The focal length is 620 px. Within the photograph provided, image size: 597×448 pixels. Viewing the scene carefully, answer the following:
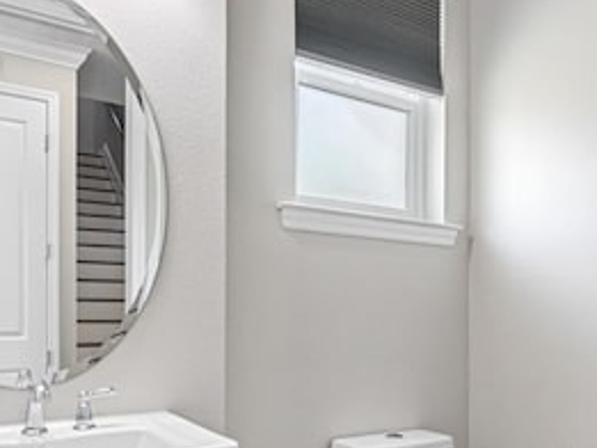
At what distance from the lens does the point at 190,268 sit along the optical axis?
5.60 feet

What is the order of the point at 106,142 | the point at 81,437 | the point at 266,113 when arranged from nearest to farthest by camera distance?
the point at 81,437
the point at 106,142
the point at 266,113

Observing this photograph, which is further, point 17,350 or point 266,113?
point 266,113

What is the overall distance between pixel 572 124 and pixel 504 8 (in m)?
0.57

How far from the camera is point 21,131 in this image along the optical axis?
1615 millimetres

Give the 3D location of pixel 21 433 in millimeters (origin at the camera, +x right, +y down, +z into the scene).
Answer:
(-619, 478, 1406)

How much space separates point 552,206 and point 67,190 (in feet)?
4.79

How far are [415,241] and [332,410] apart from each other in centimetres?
67

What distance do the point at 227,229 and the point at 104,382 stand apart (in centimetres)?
56

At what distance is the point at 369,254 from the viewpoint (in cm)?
211

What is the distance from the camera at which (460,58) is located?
2449mm

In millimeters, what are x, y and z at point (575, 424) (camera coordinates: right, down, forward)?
(871, 629, 1826)

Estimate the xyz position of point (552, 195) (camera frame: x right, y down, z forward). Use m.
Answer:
(0.84, -0.09, 2.02)

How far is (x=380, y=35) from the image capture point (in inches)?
90.7

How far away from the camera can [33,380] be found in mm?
1506

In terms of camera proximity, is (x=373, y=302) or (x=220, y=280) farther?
(x=373, y=302)

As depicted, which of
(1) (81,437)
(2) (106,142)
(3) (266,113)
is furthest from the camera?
(3) (266,113)

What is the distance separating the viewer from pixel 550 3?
2.13 metres

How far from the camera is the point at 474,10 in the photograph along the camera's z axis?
2.46 metres

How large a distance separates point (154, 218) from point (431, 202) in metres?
1.11

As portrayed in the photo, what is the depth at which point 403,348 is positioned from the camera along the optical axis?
7.03ft

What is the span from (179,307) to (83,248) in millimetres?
279
